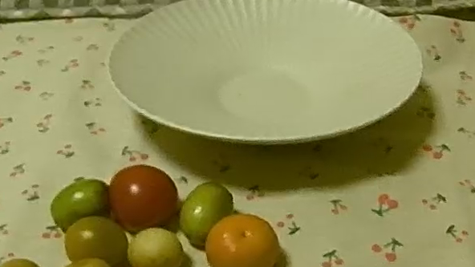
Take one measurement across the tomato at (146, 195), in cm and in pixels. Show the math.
Actual size ≈ 3.6 cm
Opposite edges: (110, 203), (177, 189)
Size in the image = sqrt((177 - 110)^2 + (203 - 189)^2) = 68 px
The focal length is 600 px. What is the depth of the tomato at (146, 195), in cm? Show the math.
Depth = focal length * actual size / size in the image = 600 * 3.6 / 68 = 31.8 cm
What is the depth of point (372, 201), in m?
0.317
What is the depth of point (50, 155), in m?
0.379
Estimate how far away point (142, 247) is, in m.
0.293
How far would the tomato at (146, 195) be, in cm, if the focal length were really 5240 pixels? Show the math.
Depth = focal length * actual size / size in the image = 5240 * 3.6 / 68 = 277.4 cm
